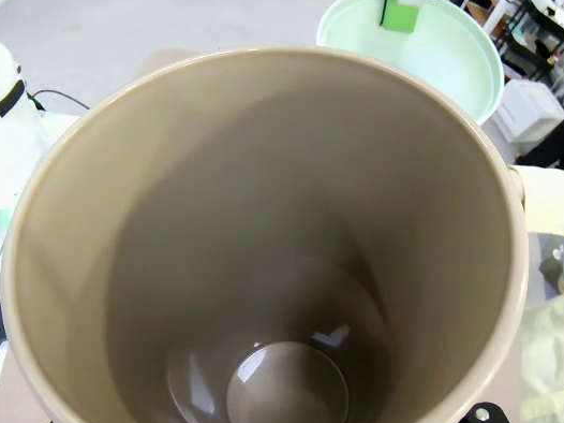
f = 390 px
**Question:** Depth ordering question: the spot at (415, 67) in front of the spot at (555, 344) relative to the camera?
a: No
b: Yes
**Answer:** b

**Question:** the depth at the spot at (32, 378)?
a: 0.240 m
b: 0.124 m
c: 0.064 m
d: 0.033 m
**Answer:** c

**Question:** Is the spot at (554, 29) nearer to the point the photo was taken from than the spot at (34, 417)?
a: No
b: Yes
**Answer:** a

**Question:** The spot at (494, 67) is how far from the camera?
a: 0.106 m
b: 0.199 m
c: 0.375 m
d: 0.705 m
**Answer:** b

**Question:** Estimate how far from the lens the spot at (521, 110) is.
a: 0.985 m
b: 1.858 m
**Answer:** b

